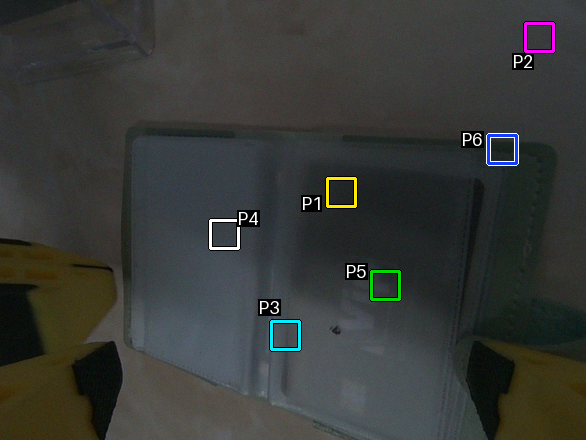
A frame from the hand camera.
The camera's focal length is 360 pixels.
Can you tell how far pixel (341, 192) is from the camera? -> 11.7 cm
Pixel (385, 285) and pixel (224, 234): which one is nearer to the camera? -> pixel (385, 285)
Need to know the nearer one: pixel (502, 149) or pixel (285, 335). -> pixel (502, 149)
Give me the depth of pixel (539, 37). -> 9.3 cm
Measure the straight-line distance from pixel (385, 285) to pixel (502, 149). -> 5.1 cm
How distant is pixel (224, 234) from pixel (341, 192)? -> 4.9 cm
